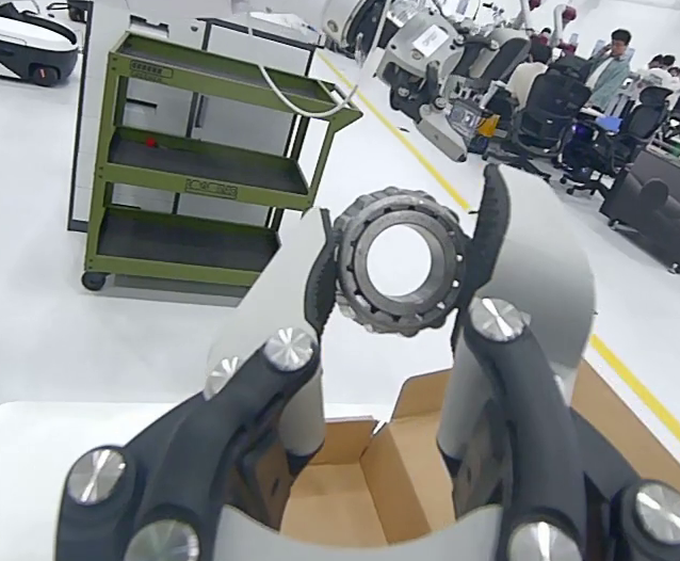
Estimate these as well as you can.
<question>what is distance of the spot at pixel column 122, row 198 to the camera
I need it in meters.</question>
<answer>1.842 m</answer>
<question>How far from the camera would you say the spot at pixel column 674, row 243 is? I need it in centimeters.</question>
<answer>276.6 cm</answer>
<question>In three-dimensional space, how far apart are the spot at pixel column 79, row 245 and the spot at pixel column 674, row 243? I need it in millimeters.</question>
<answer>2992 mm</answer>
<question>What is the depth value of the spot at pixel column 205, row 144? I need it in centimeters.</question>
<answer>172.3 cm</answer>
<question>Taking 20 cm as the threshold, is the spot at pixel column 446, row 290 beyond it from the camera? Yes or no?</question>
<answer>no</answer>
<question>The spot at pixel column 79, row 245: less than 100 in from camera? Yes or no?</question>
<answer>yes</answer>
